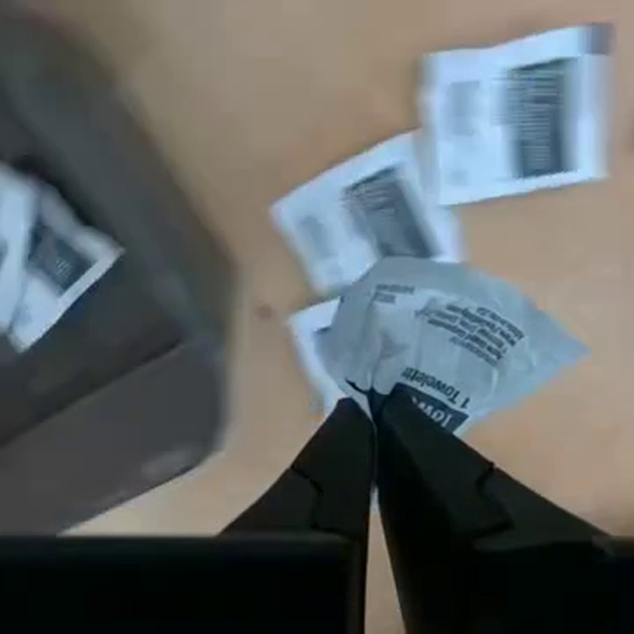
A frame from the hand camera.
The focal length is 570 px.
Looking at the picture, what's the actual width of the square white packet at (x=511, y=95)? -> 58mm
What's the camera depth reading for the square white packet at (x=511, y=95)? -> 181mm
